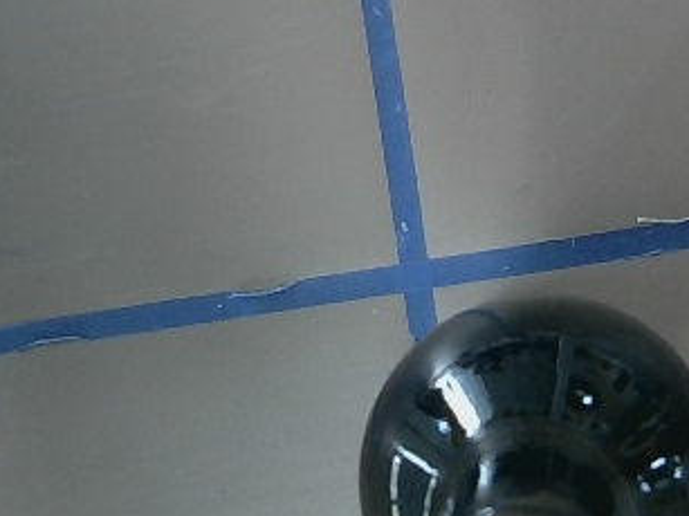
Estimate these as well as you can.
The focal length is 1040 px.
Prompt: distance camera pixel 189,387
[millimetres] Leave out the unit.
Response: 371

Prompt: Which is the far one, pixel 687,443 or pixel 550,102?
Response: pixel 550,102

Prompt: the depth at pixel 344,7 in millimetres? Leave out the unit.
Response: 360

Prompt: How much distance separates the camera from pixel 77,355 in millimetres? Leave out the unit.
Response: 380

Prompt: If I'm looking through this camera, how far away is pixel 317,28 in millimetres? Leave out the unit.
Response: 362

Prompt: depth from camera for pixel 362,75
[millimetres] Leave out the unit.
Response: 359

